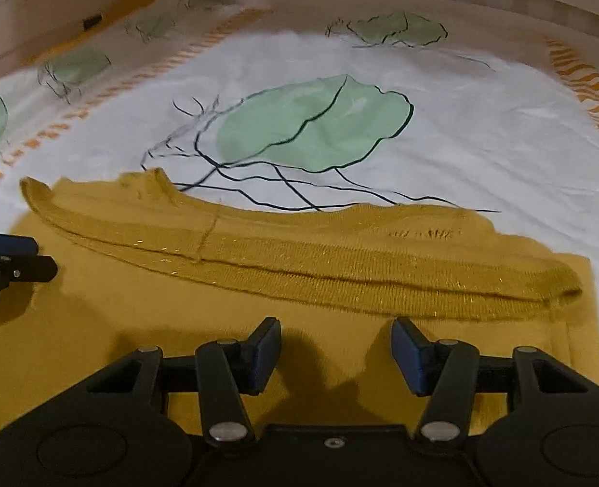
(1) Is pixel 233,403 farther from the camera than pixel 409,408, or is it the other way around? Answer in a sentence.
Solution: Depth comparison of pixel 233,403 and pixel 409,408: the farther is pixel 409,408.
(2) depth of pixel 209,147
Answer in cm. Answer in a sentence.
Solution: From where the picture was taken, pixel 209,147 is about 35.8 cm away.
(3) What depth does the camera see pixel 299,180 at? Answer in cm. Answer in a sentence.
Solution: Looking through the camera, pixel 299,180 is about 27.6 cm away.
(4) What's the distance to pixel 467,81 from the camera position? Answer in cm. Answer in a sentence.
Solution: The distance from the camera to pixel 467,81 is 44.8 cm.
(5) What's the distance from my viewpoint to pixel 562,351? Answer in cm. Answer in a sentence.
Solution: Pixel 562,351 appears at a camera distance of 12.7 cm.
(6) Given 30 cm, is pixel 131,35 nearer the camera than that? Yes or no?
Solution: no
